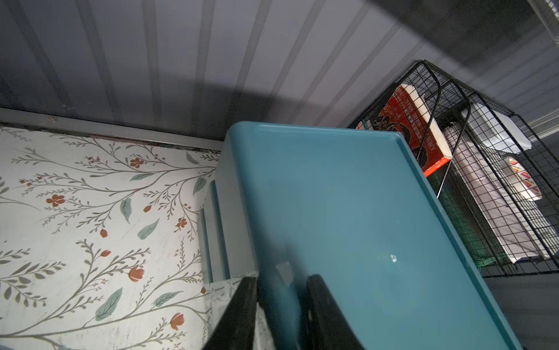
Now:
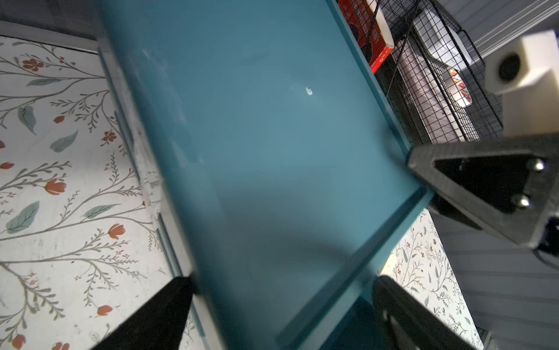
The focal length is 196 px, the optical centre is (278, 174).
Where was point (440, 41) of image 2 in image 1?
[496, 136]
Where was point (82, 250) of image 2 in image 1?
[147, 341]
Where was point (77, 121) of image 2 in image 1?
[159, 210]
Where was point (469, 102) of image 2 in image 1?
[535, 195]
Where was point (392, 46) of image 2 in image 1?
[450, 157]
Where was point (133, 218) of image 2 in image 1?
[192, 307]
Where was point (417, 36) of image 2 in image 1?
[469, 129]
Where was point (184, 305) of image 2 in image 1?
on the gripper
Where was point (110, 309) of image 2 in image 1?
out of view
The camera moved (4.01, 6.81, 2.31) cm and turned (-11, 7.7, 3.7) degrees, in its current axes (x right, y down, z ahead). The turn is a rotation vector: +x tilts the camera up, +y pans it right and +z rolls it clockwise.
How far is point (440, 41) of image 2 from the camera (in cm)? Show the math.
Match in image 1: (496, 136)
Lens distortion: small, but non-square pixels can throw off triangulation
Depth by eye ≈ 36.4 cm
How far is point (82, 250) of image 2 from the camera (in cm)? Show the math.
Match in image 1: (147, 341)
Lens distortion: small, but non-square pixels can throw off triangulation
Depth by eye ≈ 20.6 cm
